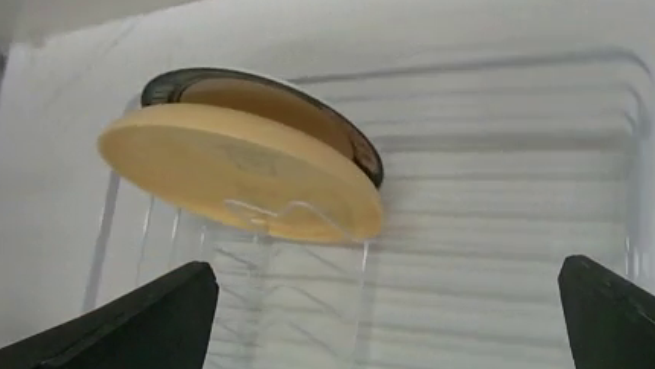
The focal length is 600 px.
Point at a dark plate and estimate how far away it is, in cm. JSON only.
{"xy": [270, 96], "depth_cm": 36.4}
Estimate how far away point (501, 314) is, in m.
0.432
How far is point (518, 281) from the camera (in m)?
0.433
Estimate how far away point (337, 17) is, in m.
0.559
